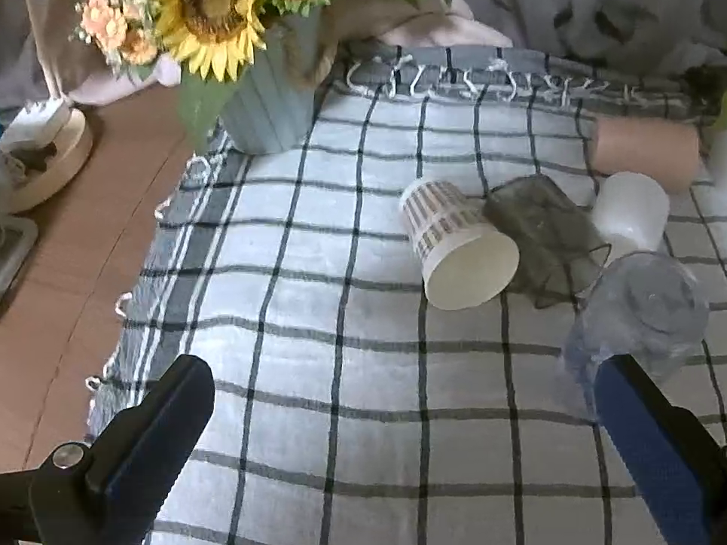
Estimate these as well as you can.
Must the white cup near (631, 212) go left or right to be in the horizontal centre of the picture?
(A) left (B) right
A
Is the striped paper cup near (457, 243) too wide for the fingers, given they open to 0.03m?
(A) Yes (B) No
A
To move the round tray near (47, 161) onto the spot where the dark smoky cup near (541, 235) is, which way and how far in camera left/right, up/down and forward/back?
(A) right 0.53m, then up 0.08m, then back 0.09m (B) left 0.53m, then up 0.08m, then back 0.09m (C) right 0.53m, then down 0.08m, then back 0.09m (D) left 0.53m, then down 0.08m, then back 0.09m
C
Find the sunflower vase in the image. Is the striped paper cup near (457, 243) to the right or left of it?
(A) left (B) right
B
